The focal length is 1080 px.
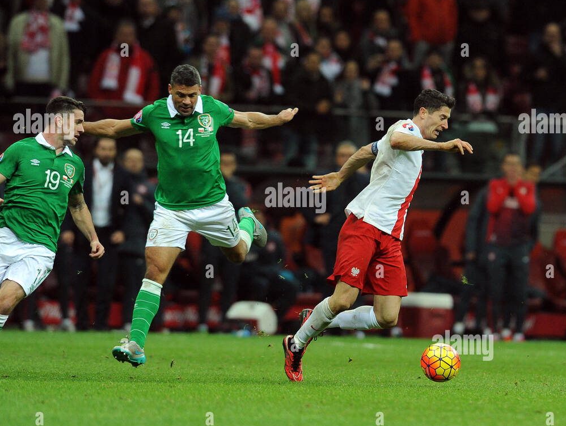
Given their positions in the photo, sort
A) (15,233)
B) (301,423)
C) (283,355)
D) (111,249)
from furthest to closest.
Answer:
(111,249), (283,355), (15,233), (301,423)

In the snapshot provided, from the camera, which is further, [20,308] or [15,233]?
[20,308]

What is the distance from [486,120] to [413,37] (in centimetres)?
236

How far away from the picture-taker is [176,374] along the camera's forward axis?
8762 millimetres

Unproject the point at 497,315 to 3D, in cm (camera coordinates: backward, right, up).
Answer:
(-1559, 311, -149)

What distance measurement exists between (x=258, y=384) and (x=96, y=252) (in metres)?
1.66

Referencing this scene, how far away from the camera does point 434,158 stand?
18.0m

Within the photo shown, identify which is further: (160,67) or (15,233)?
(160,67)

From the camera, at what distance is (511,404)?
286 inches

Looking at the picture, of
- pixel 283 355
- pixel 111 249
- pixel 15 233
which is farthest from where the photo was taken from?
pixel 111 249

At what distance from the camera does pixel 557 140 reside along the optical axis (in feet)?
58.6

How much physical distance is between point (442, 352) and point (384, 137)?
5.83 ft

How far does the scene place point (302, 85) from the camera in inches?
667

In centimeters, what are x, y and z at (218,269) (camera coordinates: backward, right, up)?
(-1549, -93, -80)

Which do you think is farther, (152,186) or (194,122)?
(152,186)

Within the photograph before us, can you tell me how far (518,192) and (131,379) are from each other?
8.98 metres

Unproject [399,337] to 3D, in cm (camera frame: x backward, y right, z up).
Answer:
(-1553, 168, -180)

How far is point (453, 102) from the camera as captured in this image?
8589 mm

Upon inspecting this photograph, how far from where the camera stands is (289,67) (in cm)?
1737

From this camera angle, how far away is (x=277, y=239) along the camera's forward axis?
15.4 metres

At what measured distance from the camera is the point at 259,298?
50.9 feet

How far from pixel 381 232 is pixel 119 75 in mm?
8612

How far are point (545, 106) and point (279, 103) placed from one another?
4629 millimetres
